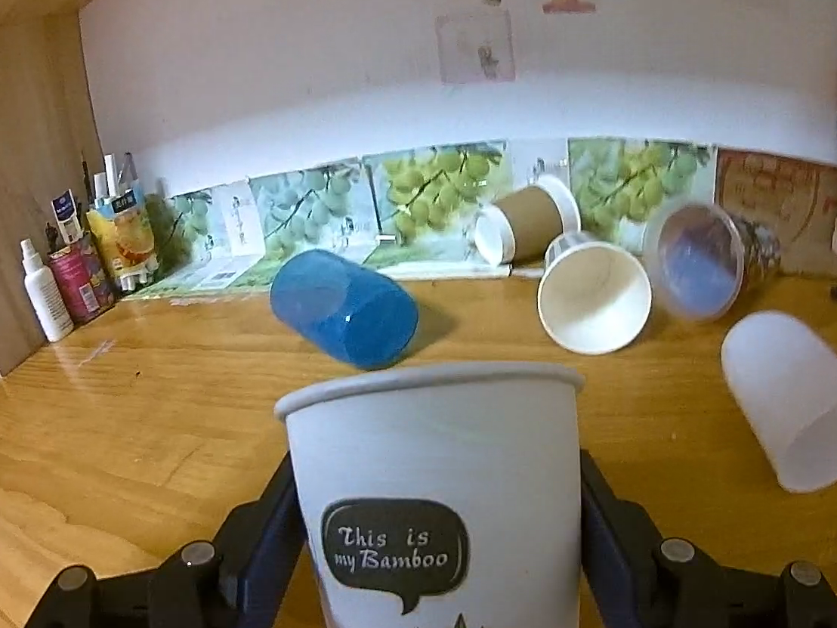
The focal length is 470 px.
Turned a quarter turn counterclockwise, would the white plastic cup at (x=593, y=293) sit above the white paper cup at (x=451, y=467) in the picture?
[A] yes [B] no
A
If we keep only the pixel columns to the left of the white plastic cup at (x=593, y=293)'s center, is the blue cup at (x=350, y=310)'s center kept?
[A] no [B] yes
B
If a waterline drawn on the image rose steadily from its bottom edge, which of the white paper cup at (x=451, y=467) or the white plastic cup at (x=593, y=293) would it reach last?
[A] the white paper cup [B] the white plastic cup
B
If I tell someone to run a cable straight from the camera to one object, which needs less cable, the white paper cup at (x=451, y=467) or the white plastic cup at (x=593, y=293)?
[A] the white plastic cup [B] the white paper cup
B
